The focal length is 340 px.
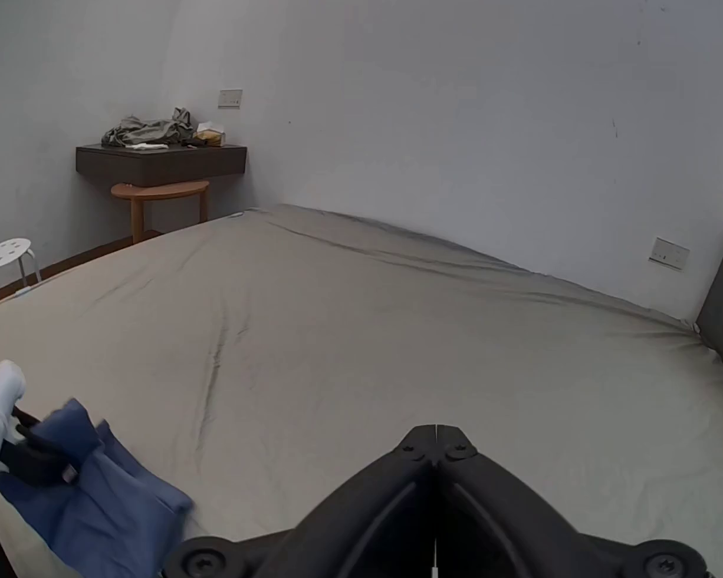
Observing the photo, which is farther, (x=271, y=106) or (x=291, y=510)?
(x=271, y=106)

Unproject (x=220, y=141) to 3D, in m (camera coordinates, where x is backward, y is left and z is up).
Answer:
(-1.500, 0.730, 0.714)

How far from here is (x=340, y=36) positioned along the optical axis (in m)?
1.219

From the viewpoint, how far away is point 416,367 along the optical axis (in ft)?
1.995

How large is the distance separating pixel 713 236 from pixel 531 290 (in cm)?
88.6

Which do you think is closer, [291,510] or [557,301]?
[291,510]

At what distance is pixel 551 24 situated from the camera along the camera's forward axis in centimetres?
85.6

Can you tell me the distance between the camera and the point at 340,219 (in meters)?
1.441

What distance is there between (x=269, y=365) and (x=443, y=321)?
0.418m

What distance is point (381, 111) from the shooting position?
4.163 feet

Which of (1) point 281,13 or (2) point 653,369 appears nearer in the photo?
(2) point 653,369

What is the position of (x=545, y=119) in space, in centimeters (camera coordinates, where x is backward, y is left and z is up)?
(-100.6, -65.4, 64.6)

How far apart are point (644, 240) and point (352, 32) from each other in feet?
4.964

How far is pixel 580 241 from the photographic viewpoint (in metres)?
1.096

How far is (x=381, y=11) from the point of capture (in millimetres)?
1110

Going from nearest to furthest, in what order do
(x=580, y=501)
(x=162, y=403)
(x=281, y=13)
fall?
(x=580, y=501) < (x=162, y=403) < (x=281, y=13)

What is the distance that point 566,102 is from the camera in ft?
3.109

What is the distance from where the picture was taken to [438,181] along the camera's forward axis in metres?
1.271

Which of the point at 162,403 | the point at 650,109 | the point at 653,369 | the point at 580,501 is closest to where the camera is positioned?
the point at 580,501

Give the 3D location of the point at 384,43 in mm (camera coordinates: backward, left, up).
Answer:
(-1159, -39, 1017)

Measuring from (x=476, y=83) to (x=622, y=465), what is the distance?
1.298m

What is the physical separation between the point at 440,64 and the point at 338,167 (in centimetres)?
61.9

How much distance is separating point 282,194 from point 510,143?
3.540 ft
